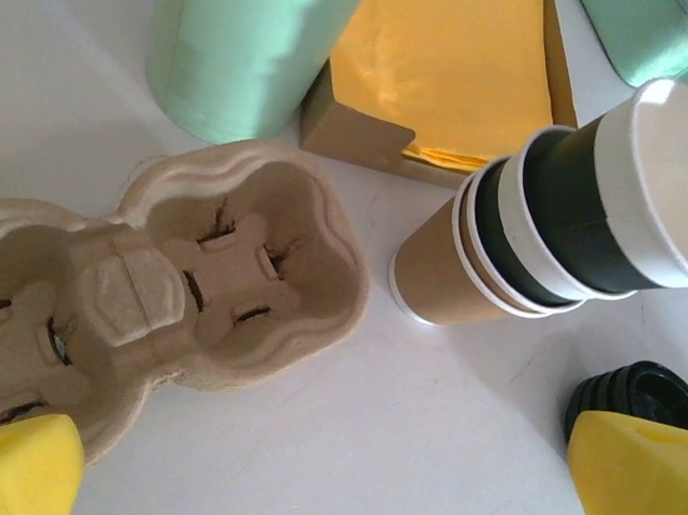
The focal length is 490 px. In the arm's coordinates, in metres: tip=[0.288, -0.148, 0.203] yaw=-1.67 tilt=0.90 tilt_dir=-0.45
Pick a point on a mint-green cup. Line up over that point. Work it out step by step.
Mint-green cup: at (253, 34)
Where the gripper would land: (182, 449)
Gap right in the picture: about 0.002 m
Gap up in the picture: about 0.183 m
Picture right, in the arm's axes = (cos(yaw), sin(yaw)) = (cos(-1.67), sin(-1.67)) = (-0.099, -0.995)
Picture up, in the arm's axes = (-sin(yaw), cos(yaw)) = (0.995, -0.099)
Move = gap right * picture right + gap up * picture up = 0.002 * (-0.099, -0.995) + 0.183 * (0.995, -0.099) = (0.182, -0.020) m
Goal = tip + move = (0.288, -0.148) + (0.182, -0.020) = (0.470, -0.168) m
Distance to move = sqrt(0.182^2 + (-0.020)^2) = 0.183 m
Lined up before the move (within 0.02 m)? 0.183 >= 0.02, so no
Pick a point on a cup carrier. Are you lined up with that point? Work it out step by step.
Cup carrier: at (228, 259)
Where the gripper would land: (182, 449)
Gap right in the picture: about 0.009 m
Gap up in the picture: about 0.091 m
Picture right, in the arm's axes = (cos(yaw), sin(yaw)) = (cos(-1.67), sin(-1.67)) = (-0.099, -0.995)
Picture up, in the arm's axes = (-sin(yaw), cos(yaw)) = (0.995, -0.099)
Move = gap right * picture right + gap up * picture up = 0.009 * (-0.099, -0.995) + 0.091 * (0.995, -0.099) = (0.090, -0.018) m
Goal = tip + move = (0.288, -0.148) + (0.090, -0.018) = (0.378, -0.166) m
Distance to move = sqrt(0.090^2 + (-0.018)^2) = 0.092 m
Lined up (within 0.02 m)? 0.092 >= 0.02, so no
